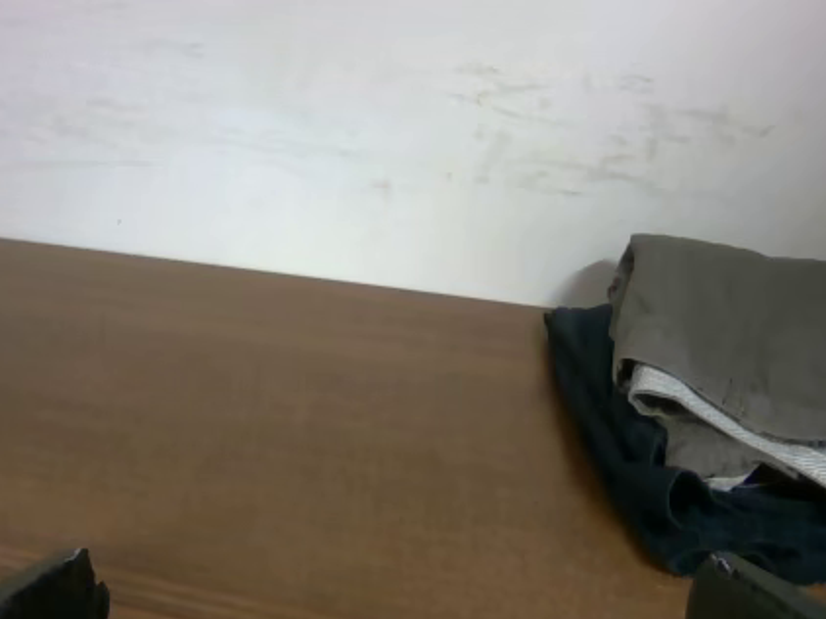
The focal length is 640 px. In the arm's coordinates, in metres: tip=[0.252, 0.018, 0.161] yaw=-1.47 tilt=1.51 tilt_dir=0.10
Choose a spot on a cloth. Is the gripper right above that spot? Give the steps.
Cloth: pixel (805, 535)
Where the gripper would land: below the picture
Gap right in the picture: about 0.230 m
Gap up in the picture: about 0.183 m
Picture right, in the arm's axes = (cos(yaw), sin(yaw)) = (cos(-1.47), sin(-1.47)) = (0.101, -0.995)
Picture up, in the arm's axes = (-sin(yaw), cos(yaw)) = (0.995, 0.101)
Move = gap right * picture right + gap up * picture up = 0.230 * (0.101, -0.995) + 0.183 * (0.995, 0.101) = (0.205, -0.210) m
Goal = tip + move = (0.252, 0.018) + (0.205, -0.210) = (0.457, -0.192) m
Distance to move = sqrt(0.205^2 + (-0.210)^2) = 0.293 m
Lined up (within 0.02 m)? 0.293 >= 0.02, so no
